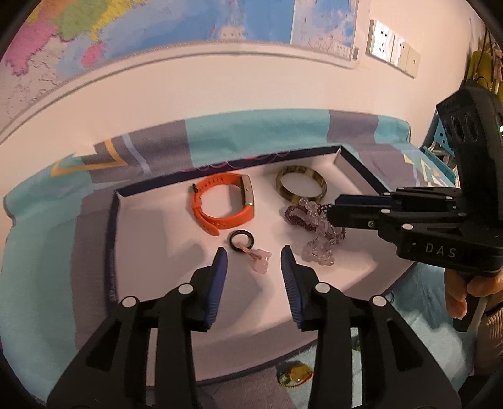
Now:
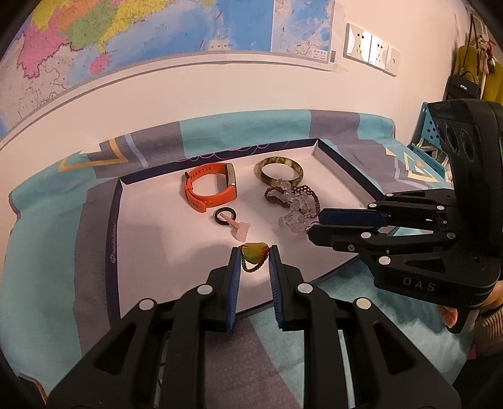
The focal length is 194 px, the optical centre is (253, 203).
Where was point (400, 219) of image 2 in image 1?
moved
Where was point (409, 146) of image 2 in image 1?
[421, 150]
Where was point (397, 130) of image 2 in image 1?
[412, 134]
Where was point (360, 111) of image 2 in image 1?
[378, 113]
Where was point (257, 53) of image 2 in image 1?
[276, 45]
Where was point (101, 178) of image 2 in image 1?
[97, 184]
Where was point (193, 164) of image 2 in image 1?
[202, 174]
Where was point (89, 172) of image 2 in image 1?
[84, 177]
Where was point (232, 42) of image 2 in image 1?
[247, 30]
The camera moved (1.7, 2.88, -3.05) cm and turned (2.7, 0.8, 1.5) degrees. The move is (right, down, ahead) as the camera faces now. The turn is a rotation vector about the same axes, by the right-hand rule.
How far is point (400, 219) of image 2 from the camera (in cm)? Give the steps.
Same point in image 1: it moved, so can't triangulate
Estimated depth ≈ 12.5 cm
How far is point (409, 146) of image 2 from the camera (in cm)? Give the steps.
Same point in image 1: (421, 150)
Lens distortion: too large to triangulate
Estimated depth ≈ 65.0 cm
